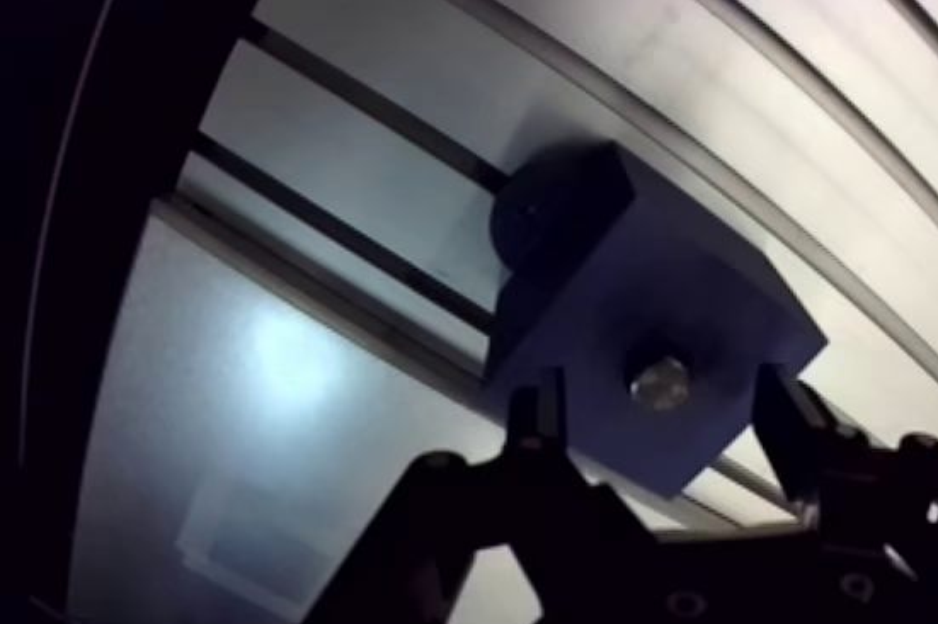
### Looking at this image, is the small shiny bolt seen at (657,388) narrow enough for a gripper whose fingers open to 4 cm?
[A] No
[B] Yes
[B]

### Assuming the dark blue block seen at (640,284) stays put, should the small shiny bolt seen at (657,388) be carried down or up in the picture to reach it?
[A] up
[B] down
[A]

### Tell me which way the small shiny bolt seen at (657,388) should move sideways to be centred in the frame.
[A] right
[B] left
[B]

